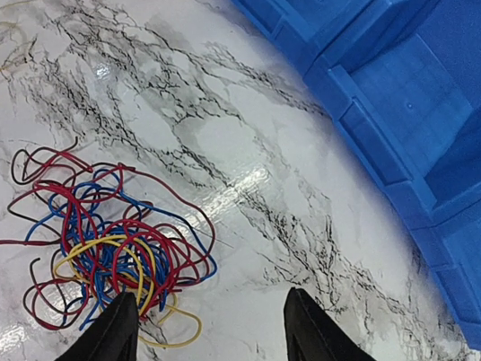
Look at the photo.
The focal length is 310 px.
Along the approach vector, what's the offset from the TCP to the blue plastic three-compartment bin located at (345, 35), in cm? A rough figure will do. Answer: 14 cm
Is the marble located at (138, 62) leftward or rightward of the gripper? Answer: left
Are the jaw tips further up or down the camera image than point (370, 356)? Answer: up
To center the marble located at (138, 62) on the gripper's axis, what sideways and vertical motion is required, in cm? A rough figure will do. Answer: 6 cm left / 4 cm up
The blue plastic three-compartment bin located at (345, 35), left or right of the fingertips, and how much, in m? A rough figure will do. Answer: 0.09 m right
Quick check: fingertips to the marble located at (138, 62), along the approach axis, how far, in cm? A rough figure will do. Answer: 20 cm
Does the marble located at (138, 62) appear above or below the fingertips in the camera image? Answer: above
